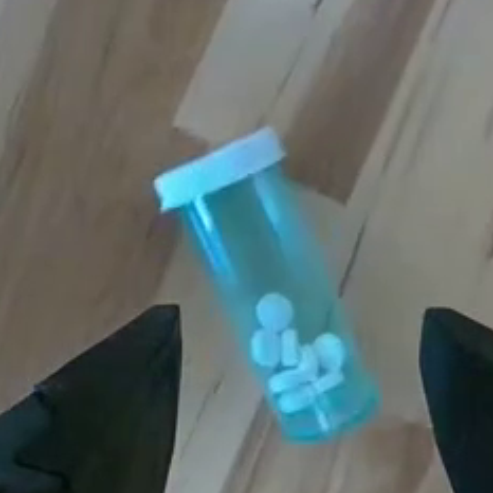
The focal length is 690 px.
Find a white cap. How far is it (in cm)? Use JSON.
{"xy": [250, 153], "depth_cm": 14.7}
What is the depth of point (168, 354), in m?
0.092
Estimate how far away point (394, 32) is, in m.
0.165
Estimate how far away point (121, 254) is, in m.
0.158
